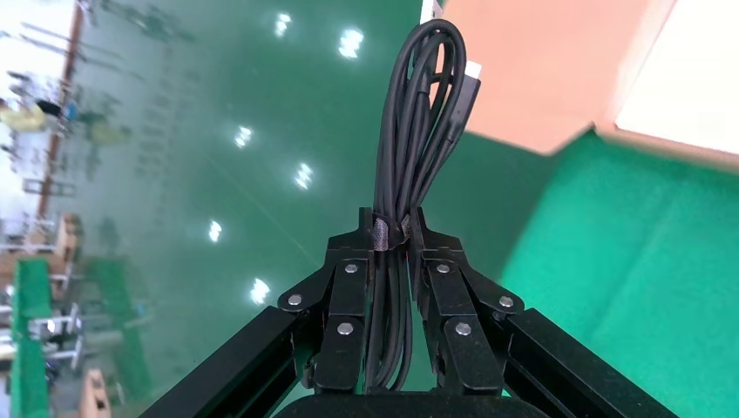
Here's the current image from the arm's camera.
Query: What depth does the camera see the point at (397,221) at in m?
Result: About 0.158 m.
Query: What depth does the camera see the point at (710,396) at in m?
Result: About 0.331 m.
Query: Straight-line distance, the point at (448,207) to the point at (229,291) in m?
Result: About 0.613 m.
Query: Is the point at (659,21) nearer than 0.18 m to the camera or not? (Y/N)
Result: N.
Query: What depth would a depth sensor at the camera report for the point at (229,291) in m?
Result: About 0.893 m.
